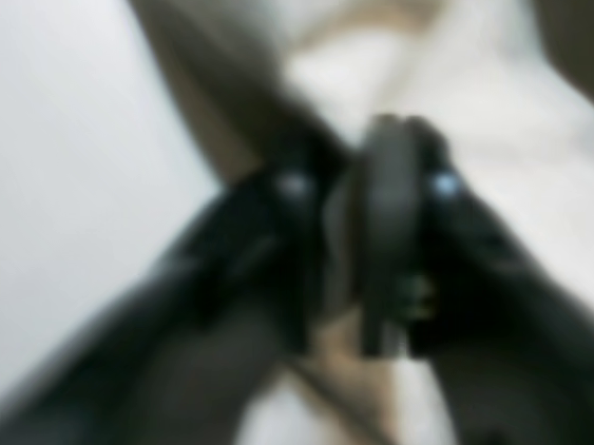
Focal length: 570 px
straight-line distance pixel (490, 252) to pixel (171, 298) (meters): 0.044
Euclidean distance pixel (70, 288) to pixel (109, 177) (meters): 0.021
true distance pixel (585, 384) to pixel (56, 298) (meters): 0.088
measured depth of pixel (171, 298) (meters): 0.072
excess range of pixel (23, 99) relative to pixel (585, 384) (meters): 0.044
